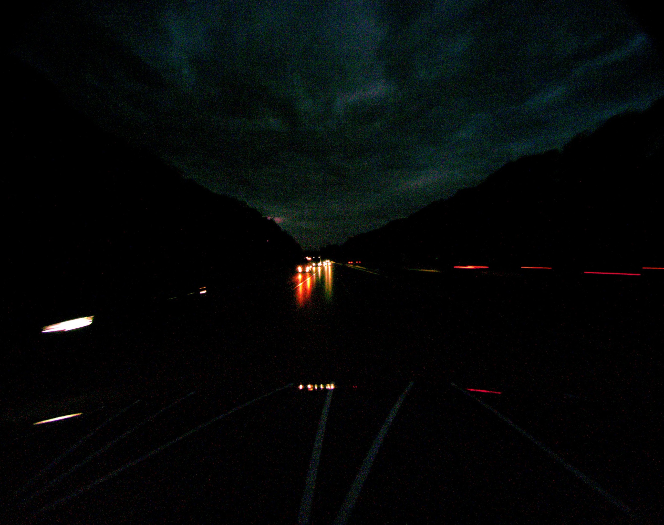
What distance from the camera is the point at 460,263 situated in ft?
141

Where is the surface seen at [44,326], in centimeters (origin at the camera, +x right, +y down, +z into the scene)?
(-458, 98, 369)

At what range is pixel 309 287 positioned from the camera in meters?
15.4

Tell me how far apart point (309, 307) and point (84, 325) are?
5.87m

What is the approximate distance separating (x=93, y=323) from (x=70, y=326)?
0.87 feet

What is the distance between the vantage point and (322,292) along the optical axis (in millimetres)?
12971

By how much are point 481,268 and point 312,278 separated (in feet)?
50.7

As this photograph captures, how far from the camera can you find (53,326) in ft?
12.1

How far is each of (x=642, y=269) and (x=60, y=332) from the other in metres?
23.3

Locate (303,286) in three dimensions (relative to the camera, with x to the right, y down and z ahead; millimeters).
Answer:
(-2136, 1488, 16573)

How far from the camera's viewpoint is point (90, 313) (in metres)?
4.08

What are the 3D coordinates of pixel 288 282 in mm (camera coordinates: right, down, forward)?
(-3858, 1489, 19828)

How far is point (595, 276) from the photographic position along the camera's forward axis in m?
14.6

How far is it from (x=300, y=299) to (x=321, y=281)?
8.91m

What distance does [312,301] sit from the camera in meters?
9.85

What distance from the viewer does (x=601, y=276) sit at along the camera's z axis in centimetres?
1429

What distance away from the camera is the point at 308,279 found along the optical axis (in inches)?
922
